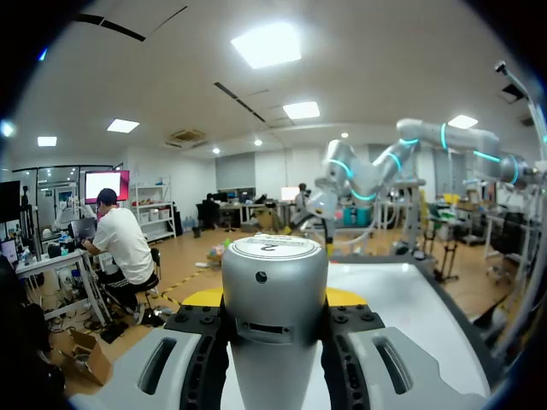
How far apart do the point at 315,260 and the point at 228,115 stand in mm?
3634

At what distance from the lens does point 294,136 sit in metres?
4.256

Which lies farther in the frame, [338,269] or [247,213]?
[247,213]

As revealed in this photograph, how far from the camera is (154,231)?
3966mm

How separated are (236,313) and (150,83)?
2.731 metres

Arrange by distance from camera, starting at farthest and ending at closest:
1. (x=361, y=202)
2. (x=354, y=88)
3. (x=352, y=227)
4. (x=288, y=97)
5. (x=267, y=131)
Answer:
(x=267, y=131), (x=288, y=97), (x=354, y=88), (x=352, y=227), (x=361, y=202)

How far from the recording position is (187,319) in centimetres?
6.4

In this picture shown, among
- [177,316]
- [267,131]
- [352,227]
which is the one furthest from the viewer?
[267,131]

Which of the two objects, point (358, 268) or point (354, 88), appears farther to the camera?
point (354, 88)

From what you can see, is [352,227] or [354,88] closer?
[352,227]

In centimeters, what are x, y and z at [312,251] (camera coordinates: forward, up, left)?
(7.8, -1.8, -1.5)

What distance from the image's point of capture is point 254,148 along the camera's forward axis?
508.1 cm

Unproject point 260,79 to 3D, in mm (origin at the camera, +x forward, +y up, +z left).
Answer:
(1969, 1779, 238)

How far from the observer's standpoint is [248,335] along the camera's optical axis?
0.070 meters

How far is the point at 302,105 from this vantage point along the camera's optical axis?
110.13 inches

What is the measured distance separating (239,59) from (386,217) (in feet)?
15.286

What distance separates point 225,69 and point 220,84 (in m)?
0.366

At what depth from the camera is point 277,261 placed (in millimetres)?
70

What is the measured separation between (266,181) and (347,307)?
529.4 cm

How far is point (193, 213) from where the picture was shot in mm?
5273

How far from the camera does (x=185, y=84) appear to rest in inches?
69.31

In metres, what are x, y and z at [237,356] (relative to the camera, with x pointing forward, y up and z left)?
(0.074, -0.080, 0.022)

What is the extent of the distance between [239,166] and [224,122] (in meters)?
2.201
